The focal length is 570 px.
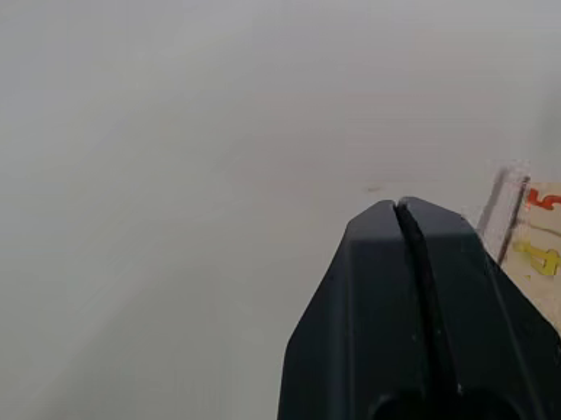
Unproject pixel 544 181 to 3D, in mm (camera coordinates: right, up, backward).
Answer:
(119, 12, -246)

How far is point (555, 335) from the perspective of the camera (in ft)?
0.209

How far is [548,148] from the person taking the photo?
0.271 meters

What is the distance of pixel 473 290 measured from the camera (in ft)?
0.219

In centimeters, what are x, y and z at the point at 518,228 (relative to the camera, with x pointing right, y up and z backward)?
(9.4, -0.7, -21.8)

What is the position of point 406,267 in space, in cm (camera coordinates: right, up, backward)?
(1.6, -0.7, -7.2)

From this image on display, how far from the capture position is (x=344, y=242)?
0.078 metres

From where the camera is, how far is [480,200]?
0.231 metres

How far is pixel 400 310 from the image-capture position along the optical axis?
6.6 cm

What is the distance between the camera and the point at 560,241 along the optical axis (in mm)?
214

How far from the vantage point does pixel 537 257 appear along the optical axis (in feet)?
0.673

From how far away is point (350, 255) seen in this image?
7.5 centimetres

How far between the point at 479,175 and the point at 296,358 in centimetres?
20.0
